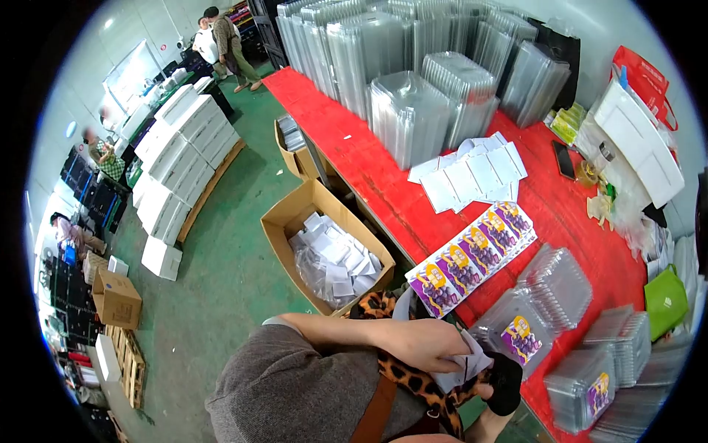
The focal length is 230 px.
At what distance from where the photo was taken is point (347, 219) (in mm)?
1182

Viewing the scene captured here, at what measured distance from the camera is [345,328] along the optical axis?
302 mm

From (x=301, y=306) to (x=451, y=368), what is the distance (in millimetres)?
1350

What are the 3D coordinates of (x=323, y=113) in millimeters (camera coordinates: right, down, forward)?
(-163, -392, 724)

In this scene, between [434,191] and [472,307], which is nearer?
[472,307]

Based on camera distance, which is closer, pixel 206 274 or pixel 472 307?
pixel 472 307

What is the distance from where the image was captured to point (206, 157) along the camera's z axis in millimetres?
1669

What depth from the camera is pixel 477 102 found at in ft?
1.503

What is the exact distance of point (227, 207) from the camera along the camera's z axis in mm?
1765

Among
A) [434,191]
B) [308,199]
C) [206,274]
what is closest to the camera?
[434,191]

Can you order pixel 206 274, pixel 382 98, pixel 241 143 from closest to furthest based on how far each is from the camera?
pixel 382 98, pixel 206 274, pixel 241 143

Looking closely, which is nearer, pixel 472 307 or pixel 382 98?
pixel 472 307

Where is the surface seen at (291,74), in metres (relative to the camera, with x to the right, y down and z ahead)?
(-0.375, -0.717, 0.864)

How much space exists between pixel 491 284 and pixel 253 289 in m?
1.533

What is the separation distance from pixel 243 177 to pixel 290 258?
1253 millimetres

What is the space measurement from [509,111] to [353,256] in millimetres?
1090

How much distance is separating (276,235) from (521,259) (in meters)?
1.134

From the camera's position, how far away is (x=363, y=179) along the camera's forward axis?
1.910 ft

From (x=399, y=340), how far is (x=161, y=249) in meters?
2.265

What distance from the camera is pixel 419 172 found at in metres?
0.580

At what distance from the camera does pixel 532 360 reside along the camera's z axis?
0.326 m

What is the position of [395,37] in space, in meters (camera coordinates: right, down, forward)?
(0.071, -0.514, 0.464)

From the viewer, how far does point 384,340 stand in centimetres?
27.1
